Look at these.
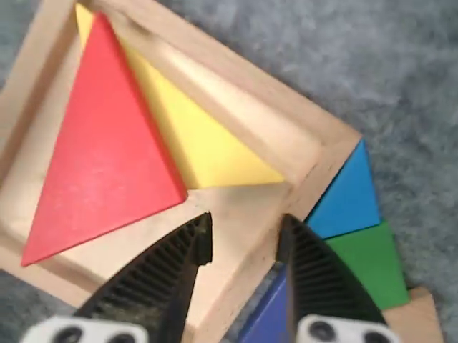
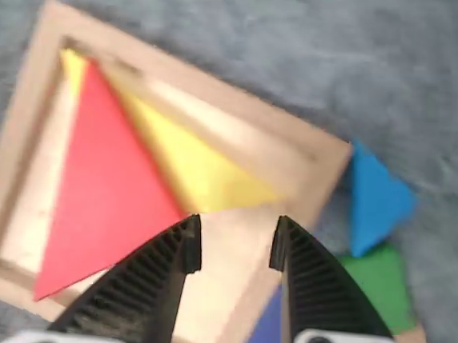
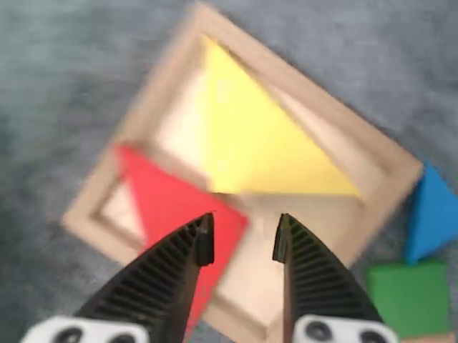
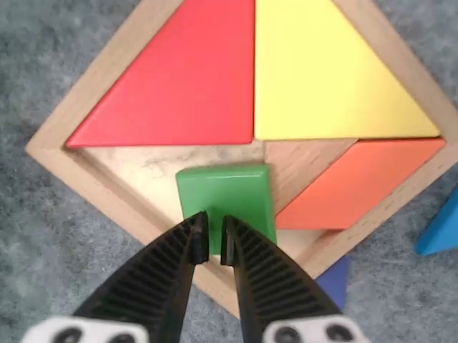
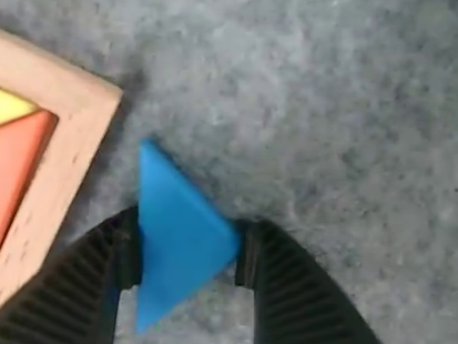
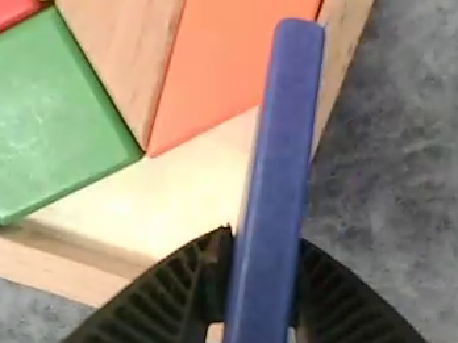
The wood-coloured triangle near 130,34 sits 124 millimeters from the camera.
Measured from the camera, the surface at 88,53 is 126 millimeters away.
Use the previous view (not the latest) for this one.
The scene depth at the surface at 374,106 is 119 millimeters.
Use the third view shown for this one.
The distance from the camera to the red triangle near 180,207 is 154 millimeters.
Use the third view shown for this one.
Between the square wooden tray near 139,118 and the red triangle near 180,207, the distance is 45 millimeters.
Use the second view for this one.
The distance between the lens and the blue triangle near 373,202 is 143 millimeters.
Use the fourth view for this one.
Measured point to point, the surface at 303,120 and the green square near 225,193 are 40 millimeters apart.
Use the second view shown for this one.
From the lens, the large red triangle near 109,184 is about 140 millimeters away.
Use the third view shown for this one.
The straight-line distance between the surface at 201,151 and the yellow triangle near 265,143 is 30 millimeters.
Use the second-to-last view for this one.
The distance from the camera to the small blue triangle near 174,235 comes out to 116 millimeters.
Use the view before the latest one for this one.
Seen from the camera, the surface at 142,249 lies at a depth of 116 millimeters.
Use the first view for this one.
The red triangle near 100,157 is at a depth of 124 millimeters.
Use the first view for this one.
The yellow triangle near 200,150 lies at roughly 125 millimeters from the camera.
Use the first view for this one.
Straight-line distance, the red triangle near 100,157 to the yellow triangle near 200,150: 38 millimeters.
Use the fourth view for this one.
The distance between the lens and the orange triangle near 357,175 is 126 millimeters.
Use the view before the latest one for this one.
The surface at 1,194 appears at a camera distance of 104 millimeters.
